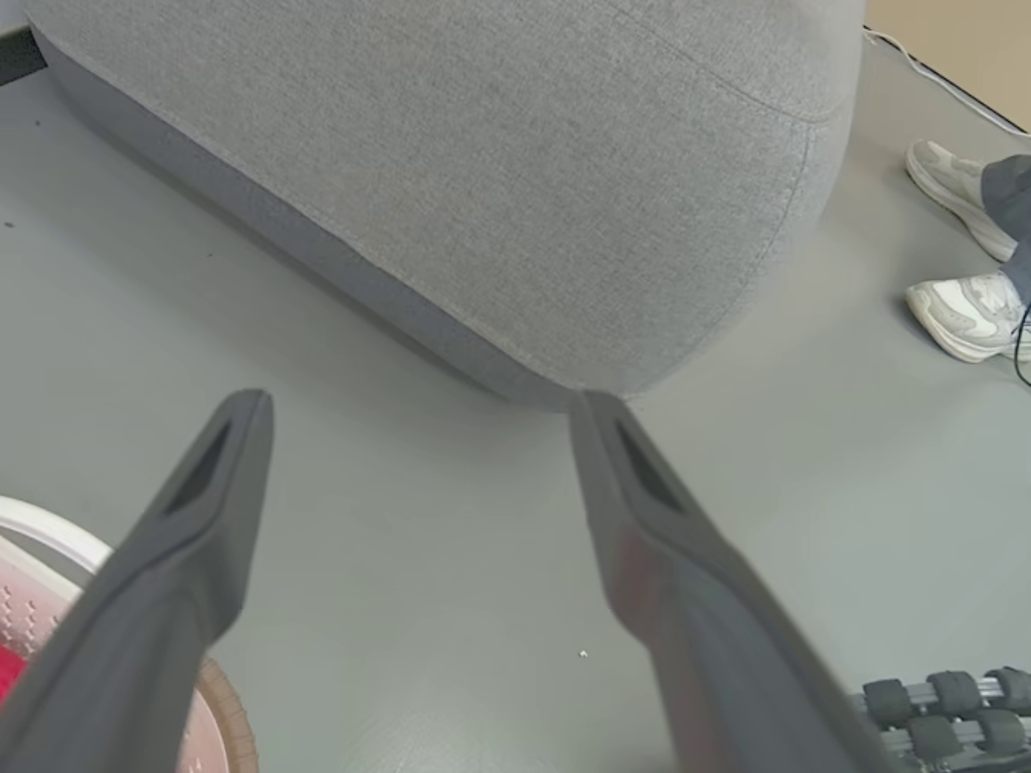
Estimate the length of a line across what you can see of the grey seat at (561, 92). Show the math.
True size ≈ 54.7 cm
Endpoints: (32, 32), (851, 126)
Size in the image = √((851 − 32)² + (126 − 32)²) = 824 px
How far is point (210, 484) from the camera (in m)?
0.085
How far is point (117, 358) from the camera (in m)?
0.524
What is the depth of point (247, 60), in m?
0.462
